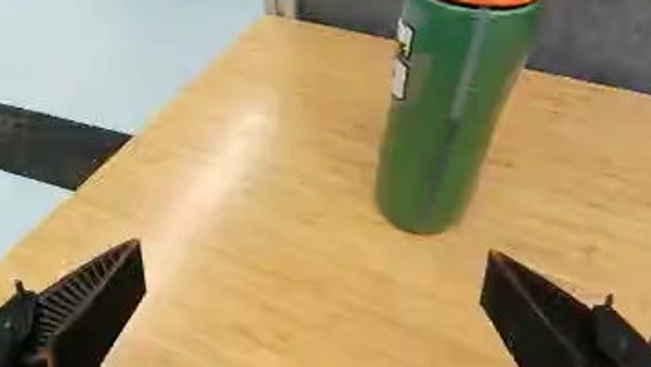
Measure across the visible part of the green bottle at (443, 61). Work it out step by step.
Physical span ≈ 6.7 cm
Edge pixels: (398, 47), (513, 83)
Span in pixels = √((513 − 398)² + (83 − 47)²) = 121 px
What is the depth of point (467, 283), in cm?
30.8
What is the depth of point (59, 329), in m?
0.125
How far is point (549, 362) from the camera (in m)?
0.132
